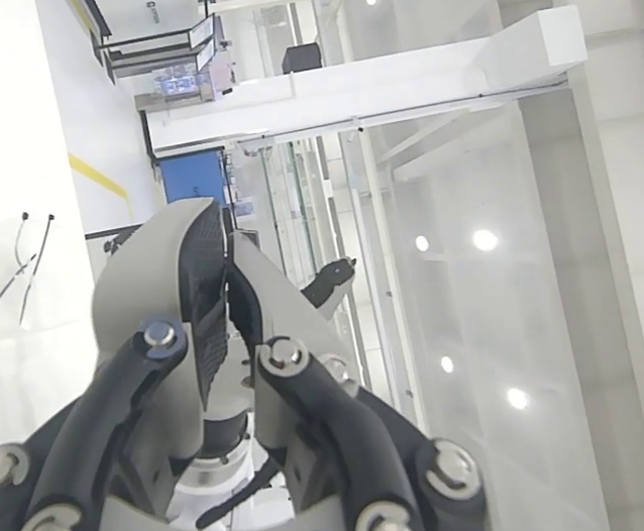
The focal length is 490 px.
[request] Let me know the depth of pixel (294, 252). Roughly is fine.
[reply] Relative to the camera, pixel (294, 252) sits at a depth of 5.48 metres.
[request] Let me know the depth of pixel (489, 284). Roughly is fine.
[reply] Relative to the camera, pixel (489, 284) sits at a depth of 4.30 metres.
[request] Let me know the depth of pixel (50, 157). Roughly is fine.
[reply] Relative to the camera, pixel (50, 157) sits at a depth of 0.50 metres.
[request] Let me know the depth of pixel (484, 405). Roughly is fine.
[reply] Relative to the camera, pixel (484, 405) sits at a depth of 4.65 metres.
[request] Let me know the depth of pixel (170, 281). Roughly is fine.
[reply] Relative to the camera, pixel (170, 281) sits at a depth of 0.09 metres.
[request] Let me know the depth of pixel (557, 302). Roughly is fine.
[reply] Relative to the camera, pixel (557, 302) sits at a depth of 3.71 metres.
